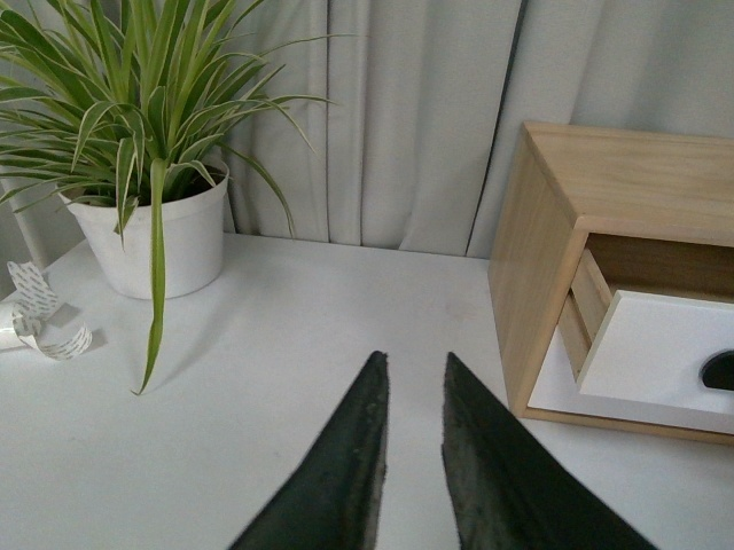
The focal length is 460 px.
For this image, determine the depth of the drawer at pixel (x=665, y=350). Answer in centimetres. Answer: 26.8
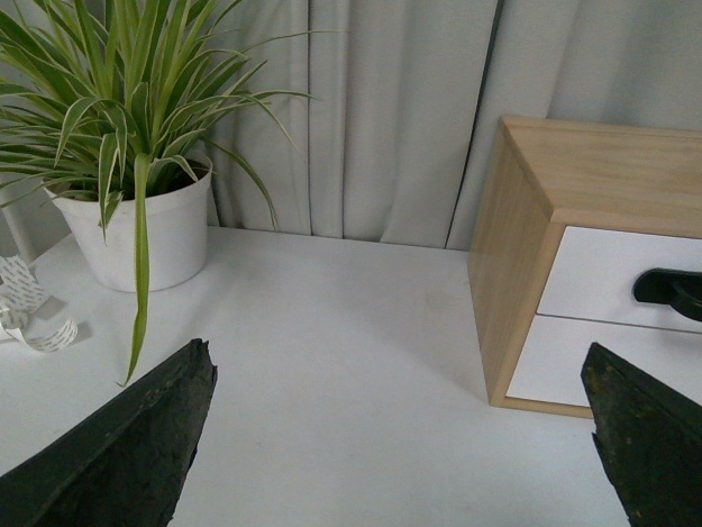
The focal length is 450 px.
For this image, determine the depth of the surface at (x=529, y=359). Answer in centimetres. Answer: 38.7
